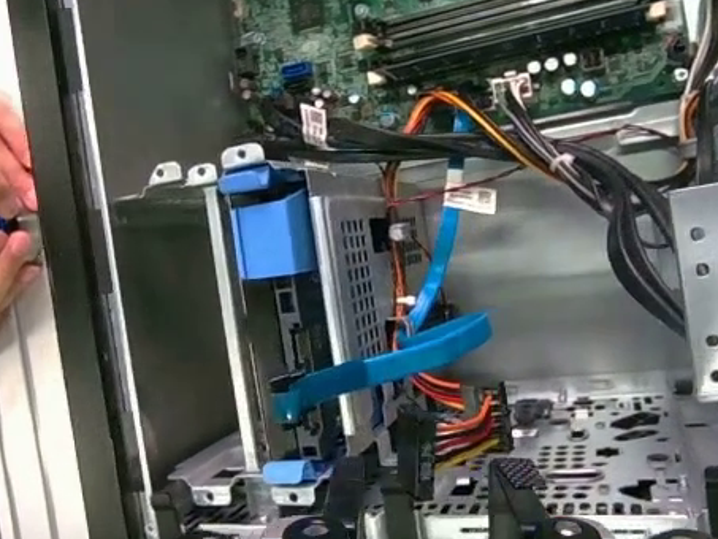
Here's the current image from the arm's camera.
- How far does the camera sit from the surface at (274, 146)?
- Depth: 0.316 m.
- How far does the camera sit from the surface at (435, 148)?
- Depth: 0.285 m.
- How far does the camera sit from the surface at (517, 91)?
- Depth: 0.293 m.
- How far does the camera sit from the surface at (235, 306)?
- Depth: 0.237 m.
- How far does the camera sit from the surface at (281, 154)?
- Depth: 0.319 m.
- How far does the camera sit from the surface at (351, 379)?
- Depth: 0.167 m.
